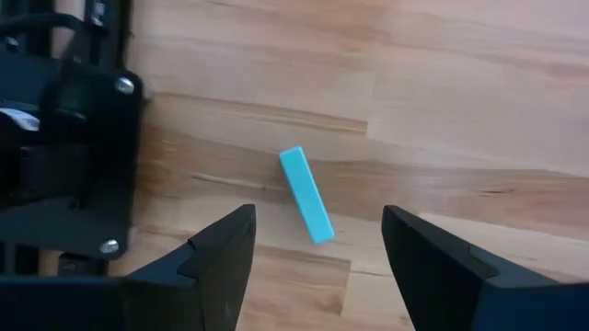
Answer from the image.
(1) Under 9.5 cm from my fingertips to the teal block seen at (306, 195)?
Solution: yes
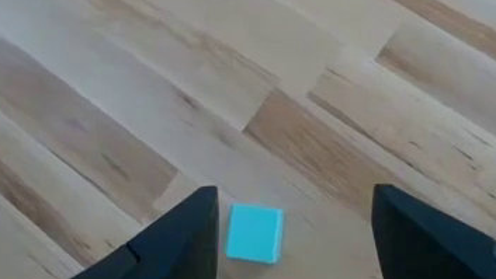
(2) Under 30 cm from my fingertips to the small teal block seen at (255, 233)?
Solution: yes
